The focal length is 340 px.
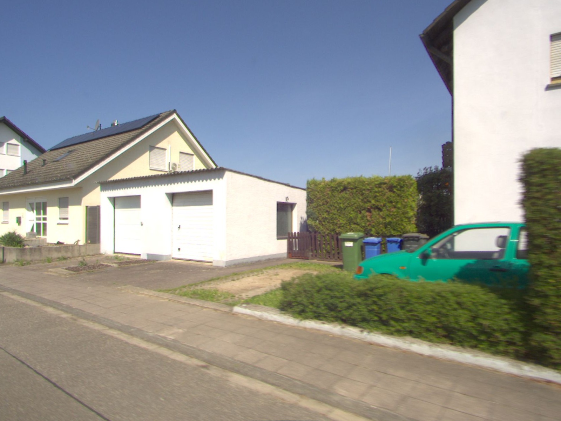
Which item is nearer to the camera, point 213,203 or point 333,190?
point 213,203

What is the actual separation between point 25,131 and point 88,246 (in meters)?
31.1

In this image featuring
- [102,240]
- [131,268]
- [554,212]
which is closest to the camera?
[554,212]

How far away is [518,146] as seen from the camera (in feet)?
27.7

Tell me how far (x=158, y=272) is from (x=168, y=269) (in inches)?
15.9

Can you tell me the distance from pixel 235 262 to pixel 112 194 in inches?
265

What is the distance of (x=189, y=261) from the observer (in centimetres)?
1150

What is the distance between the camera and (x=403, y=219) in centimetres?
1048

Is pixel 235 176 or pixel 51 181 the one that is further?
pixel 51 181

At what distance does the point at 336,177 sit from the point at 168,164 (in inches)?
475

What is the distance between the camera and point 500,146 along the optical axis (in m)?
8.66

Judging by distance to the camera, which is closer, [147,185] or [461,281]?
[461,281]

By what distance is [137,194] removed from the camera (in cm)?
1305

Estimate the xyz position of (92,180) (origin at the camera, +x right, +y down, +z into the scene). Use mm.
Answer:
(-9076, -1384, 16715)

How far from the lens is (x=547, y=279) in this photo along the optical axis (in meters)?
3.08

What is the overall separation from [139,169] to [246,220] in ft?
34.0

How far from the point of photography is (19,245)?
14649 millimetres

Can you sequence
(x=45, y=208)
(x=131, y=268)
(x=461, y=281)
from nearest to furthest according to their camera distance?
(x=461, y=281) < (x=131, y=268) < (x=45, y=208)

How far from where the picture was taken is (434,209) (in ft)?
41.9

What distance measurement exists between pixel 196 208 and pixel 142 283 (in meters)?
3.89

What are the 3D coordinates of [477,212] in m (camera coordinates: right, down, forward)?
(5.13, 0.06, 8.90)

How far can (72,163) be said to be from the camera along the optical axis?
18.4 meters

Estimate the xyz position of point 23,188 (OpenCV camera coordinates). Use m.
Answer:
(-14.11, -1.12, 19.07)
